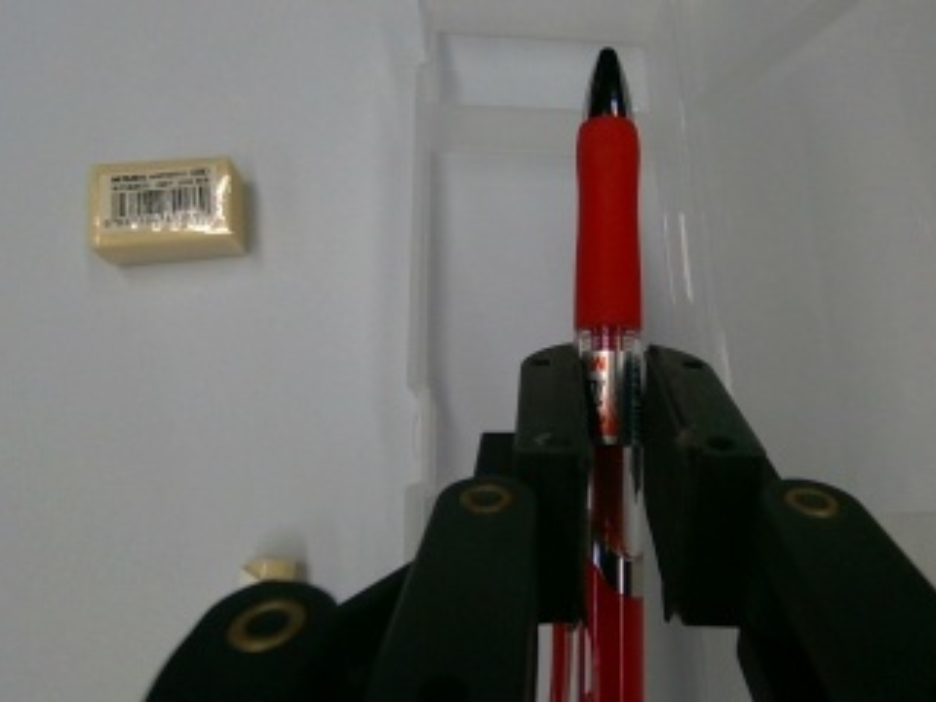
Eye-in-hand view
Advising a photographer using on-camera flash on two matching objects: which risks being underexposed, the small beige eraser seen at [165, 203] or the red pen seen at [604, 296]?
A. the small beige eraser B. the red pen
A

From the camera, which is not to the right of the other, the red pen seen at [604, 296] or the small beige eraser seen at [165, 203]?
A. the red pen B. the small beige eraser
B

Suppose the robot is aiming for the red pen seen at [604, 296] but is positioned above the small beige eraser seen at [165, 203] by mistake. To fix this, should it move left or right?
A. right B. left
A

